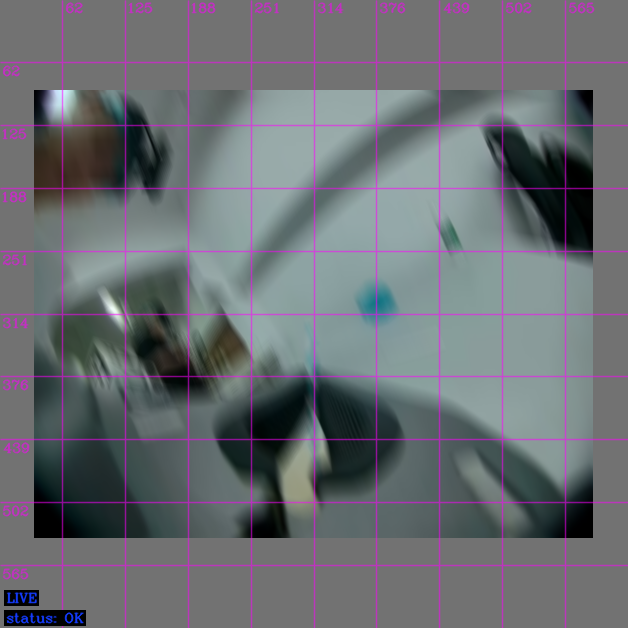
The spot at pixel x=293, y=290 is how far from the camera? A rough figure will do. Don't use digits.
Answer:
forty-eight inches
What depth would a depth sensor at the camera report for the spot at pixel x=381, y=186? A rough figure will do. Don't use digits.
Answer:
twenty-four inches
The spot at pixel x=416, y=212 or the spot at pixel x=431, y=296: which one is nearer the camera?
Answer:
the spot at pixel x=431, y=296
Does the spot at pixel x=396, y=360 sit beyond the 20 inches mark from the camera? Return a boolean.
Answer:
false
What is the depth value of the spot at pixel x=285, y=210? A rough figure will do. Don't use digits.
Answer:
thirty-one inches
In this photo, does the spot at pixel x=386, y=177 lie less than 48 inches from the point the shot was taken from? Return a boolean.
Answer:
true
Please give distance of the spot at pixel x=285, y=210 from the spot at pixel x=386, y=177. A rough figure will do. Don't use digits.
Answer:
twenty-five inches
